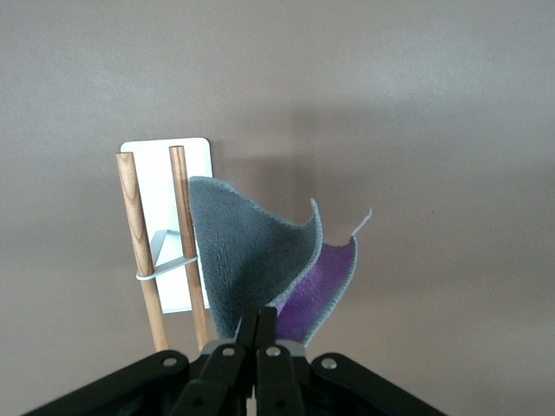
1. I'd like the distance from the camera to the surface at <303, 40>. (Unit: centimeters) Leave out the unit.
40.6
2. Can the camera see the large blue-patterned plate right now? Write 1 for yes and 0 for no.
0
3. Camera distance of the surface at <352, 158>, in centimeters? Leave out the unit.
45.9
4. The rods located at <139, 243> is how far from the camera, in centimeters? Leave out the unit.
31.7
